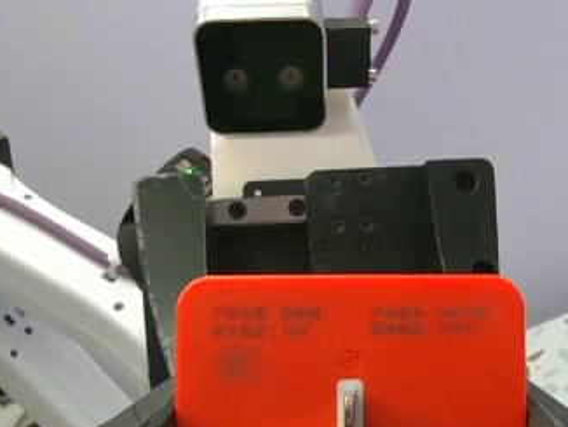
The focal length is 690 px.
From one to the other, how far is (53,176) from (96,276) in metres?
0.431

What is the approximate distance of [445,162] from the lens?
21.7cm

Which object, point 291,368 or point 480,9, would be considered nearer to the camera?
point 291,368

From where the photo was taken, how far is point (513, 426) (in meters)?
0.105

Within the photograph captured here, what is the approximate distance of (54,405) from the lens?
473 millimetres

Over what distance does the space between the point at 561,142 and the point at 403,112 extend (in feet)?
0.534

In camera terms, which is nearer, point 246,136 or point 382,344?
point 382,344

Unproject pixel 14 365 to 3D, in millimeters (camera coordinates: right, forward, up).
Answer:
(-177, 462, -101)

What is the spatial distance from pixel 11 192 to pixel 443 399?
1.169ft

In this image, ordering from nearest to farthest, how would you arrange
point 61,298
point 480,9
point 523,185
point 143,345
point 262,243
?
1. point 262,243
2. point 143,345
3. point 61,298
4. point 480,9
5. point 523,185

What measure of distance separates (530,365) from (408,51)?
32.8 centimetres

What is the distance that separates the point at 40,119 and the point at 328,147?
0.578 metres

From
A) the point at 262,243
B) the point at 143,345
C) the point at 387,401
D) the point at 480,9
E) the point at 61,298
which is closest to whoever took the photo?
the point at 387,401

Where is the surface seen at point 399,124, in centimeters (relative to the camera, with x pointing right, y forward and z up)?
(11.7, 69.8, 8.8)

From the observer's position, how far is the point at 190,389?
0.113m

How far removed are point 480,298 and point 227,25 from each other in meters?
0.141

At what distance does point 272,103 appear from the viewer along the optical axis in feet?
0.784

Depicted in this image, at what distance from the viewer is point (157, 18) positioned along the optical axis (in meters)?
0.698

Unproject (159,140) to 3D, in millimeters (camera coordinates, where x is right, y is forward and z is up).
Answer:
(-126, 738, 73)

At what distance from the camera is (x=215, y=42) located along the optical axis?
22.6 cm

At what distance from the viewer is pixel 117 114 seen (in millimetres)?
738

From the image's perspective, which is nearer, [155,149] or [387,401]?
[387,401]

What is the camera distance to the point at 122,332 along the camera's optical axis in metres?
0.357
